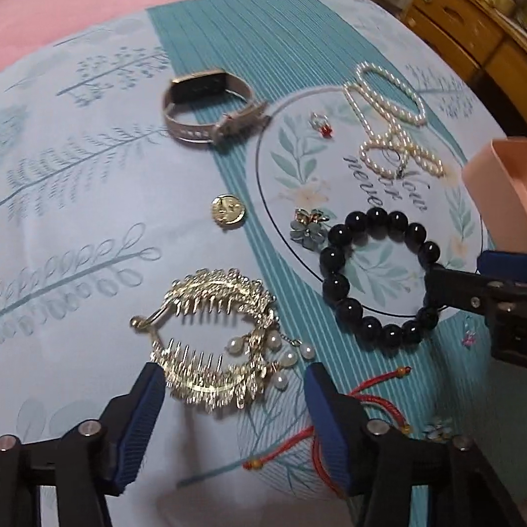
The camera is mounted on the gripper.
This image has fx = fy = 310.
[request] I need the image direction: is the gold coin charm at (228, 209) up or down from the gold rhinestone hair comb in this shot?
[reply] up
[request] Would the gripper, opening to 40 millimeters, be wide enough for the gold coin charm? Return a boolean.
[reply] true
